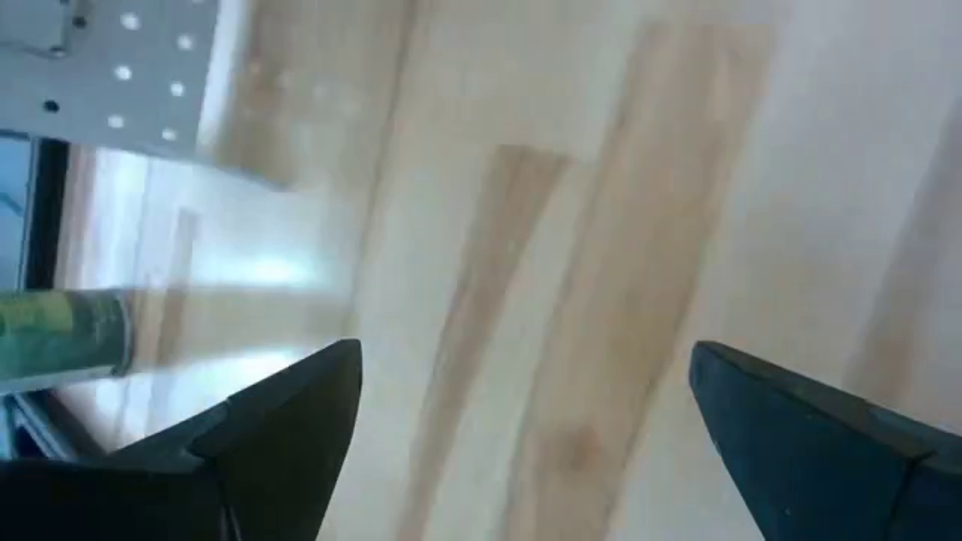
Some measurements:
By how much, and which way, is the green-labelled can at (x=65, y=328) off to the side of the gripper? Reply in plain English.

The arm's lateral step to align the jaws with the green-labelled can at (x=65, y=328) is 275 millimeters to the left.

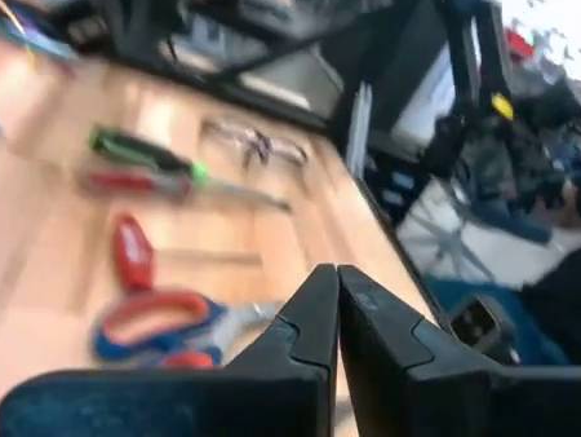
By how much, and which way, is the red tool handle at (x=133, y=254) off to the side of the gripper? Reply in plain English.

The arm's lateral step to align the jaws with the red tool handle at (x=133, y=254) is 127 millimeters to the left.

